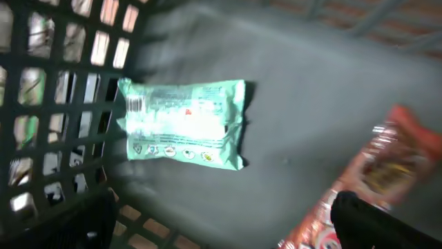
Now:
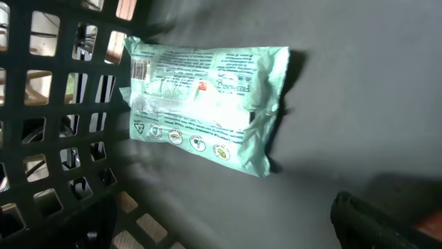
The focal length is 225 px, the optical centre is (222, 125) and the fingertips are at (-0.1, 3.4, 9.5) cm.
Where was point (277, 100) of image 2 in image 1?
[241, 115]
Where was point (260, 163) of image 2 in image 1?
[235, 160]
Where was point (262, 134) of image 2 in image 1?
[234, 139]
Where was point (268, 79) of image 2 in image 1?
[233, 102]
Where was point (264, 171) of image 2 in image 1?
[238, 165]
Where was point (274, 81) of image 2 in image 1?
[237, 103]
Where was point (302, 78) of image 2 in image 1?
[255, 99]
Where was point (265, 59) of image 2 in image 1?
[229, 89]
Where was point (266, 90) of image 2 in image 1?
[233, 110]
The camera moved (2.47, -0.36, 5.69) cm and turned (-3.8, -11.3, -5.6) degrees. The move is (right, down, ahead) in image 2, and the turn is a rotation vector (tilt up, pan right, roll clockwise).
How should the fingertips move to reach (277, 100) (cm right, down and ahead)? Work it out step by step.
Same point in image 1: (241, 115)
Lens distortion: small, but the point shifts too little to triangulate reliably
Estimated depth: about 14.1 cm
Right of the camera = (x - centre x) * depth / focal length = (277 - 222) * 14.1 / 225 = 3.4 cm
Down from the camera = (y - centre y) * depth / focal length = (100 - 125) * 14.1 / 225 = -1.6 cm
From the fingertips = (right, down, depth) - fingertips = (3.4, -1.6, 14.1) - (-0.1, 3.4, 9.5) = (3.5, -5.0, 4.6) cm
If I closed now, would that point be between the fingertips? no
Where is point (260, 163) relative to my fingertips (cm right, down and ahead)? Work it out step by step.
Same point in image 1: (235, 160)
Lens distortion: small
With the camera's turn undone = (235, 160) rotated by (3.8, 11.3, 5.6) degrees = (277, 149)
Shift in x = 277 - 260 = 17 px
Pixels from centre = 277 - 222 = 55 px
Depth = (focal length * move right - pixels from centre * move ahead) / shift = (225 * 2.47 - 55 * 5.69) / 17 = (555.75 - 312.95) / 17 = 242.8 / 17 = 14.3 cm
Right of the camera = (x - centre x) * depth / focal length = (260 - 222) * 14.3 / 225 = 2.4 cm
Down from the camera = (y - centre y) * depth / focal length = (163 - 125) * 14.3 / 225 = 2.4 cm
From the fingertips = (right, down, depth) - fingertips = (2.4, 2.4, 14.3) - (-0.1, 3.4, 9.5) = (2.5, -1.0, 4.8) cm
If I closed now, would that point be between the fingertips? no
